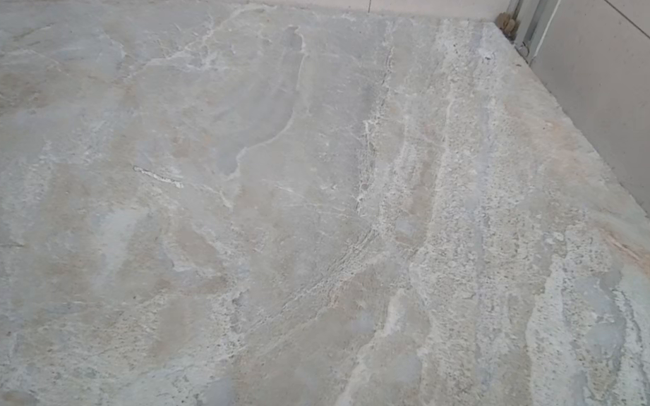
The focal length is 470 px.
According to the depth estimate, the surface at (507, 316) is 21.2 centimeters from the camera.
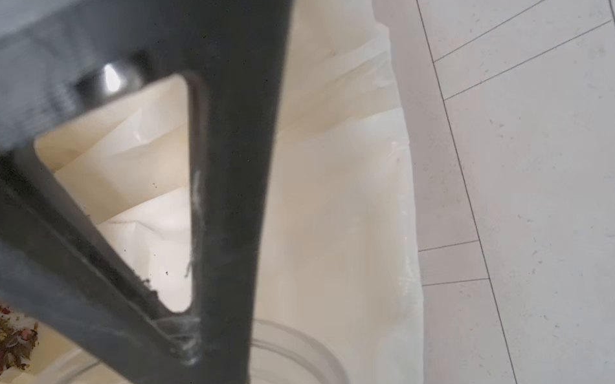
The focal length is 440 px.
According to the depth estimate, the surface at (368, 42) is 22.9 centimeters from the camera.
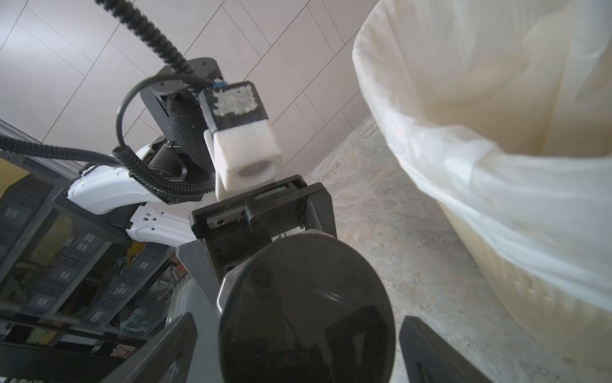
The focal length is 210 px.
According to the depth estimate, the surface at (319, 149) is 74.8 centimeters from the camera.
